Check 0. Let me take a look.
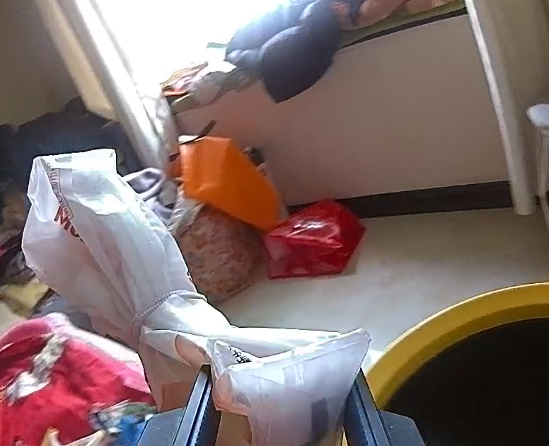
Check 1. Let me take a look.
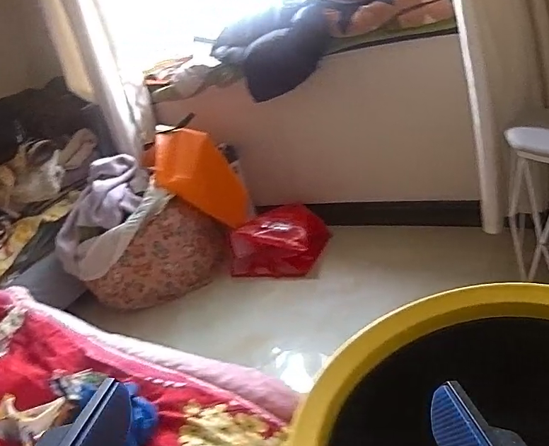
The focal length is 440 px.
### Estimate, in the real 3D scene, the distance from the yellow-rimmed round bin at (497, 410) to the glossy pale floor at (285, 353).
0.85m

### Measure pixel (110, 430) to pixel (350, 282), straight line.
1.27m

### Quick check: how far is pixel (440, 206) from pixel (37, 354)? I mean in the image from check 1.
1.30m

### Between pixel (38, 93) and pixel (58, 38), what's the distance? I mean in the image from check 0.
0.88m

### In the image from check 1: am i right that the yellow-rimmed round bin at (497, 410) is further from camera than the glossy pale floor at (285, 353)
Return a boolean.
false

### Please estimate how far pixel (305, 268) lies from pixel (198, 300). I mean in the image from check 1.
0.39m

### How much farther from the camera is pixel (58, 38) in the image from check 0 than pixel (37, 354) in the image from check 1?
1.29m

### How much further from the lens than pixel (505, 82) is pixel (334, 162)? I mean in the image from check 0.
0.71m

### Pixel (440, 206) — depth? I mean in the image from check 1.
1.41m

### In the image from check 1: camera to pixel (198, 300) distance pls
1.50m

